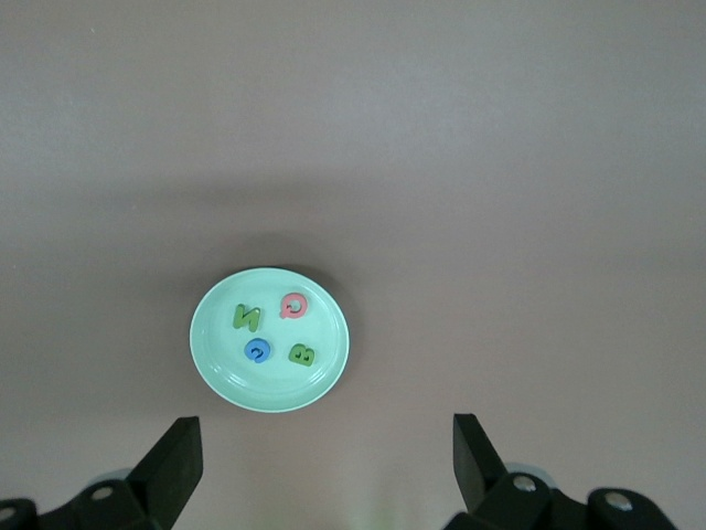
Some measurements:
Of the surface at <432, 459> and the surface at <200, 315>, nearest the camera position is the surface at <200, 315>.
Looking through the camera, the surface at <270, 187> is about 0.51 metres away.
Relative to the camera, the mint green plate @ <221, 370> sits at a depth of 0.56 metres.
